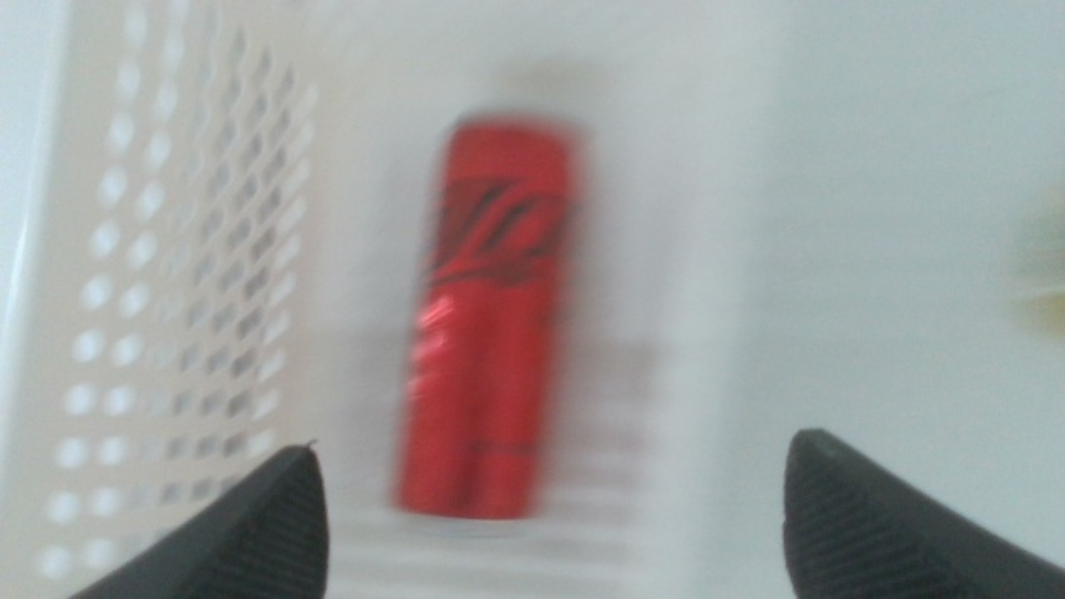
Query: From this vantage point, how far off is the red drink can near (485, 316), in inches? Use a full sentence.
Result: The red drink can near (485, 316) has a depth from the camera of 10.0 inches.
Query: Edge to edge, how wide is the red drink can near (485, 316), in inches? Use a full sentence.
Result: A grasp on the red drink can near (485, 316) requires a jaw opening of about 1.9 inches.
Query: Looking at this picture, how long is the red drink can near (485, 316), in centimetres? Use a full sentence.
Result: The object referred to as the red drink can near (485, 316) is roughly 13.4 centimetres long.
